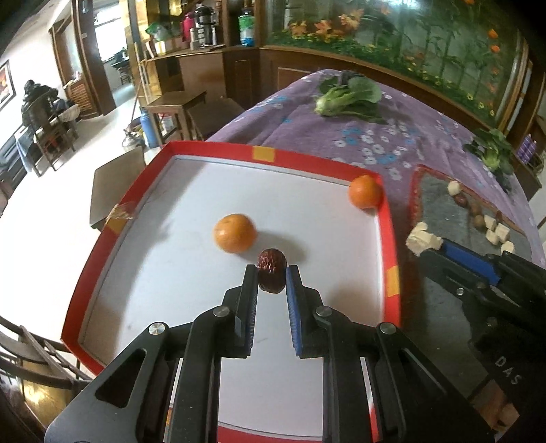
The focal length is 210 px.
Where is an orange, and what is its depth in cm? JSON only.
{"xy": [234, 232], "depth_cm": 15.5}
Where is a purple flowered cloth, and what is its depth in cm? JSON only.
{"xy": [418, 134], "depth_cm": 35.5}
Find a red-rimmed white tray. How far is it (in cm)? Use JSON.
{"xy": [156, 265], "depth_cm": 16.4}
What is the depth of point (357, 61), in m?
0.92
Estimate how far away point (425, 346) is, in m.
0.13
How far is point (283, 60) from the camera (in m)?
1.08
